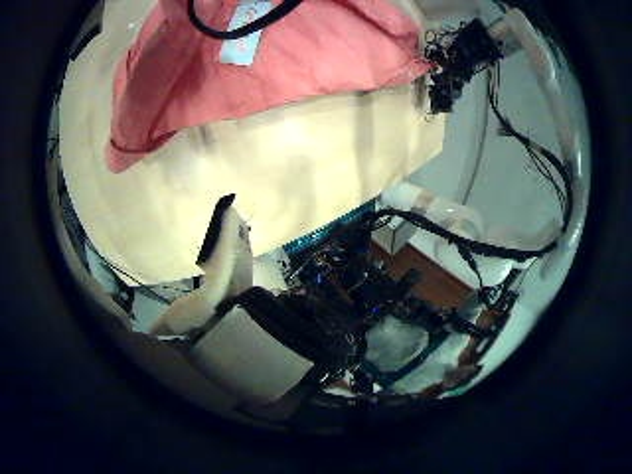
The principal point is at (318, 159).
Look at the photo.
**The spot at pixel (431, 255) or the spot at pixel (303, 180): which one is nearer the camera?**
Checking the spot at pixel (431, 255) against the spot at pixel (303, 180), the one with less depth is the spot at pixel (303, 180).

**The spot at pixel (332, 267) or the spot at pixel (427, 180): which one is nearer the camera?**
Checking the spot at pixel (332, 267) against the spot at pixel (427, 180), the one with less depth is the spot at pixel (332, 267).

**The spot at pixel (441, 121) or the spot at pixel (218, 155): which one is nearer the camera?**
Checking the spot at pixel (441, 121) against the spot at pixel (218, 155), the one with less depth is the spot at pixel (218, 155).

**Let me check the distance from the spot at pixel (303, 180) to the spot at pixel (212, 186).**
The spot at pixel (303, 180) and the spot at pixel (212, 186) sit about 0.147 metres from each other.

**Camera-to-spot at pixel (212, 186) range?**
From where the picture was taken, the spot at pixel (212, 186) is about 0.187 metres away.

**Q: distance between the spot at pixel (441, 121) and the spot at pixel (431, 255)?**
The straight-line distance between the spot at pixel (441, 121) and the spot at pixel (431, 255) is 1.364 metres.

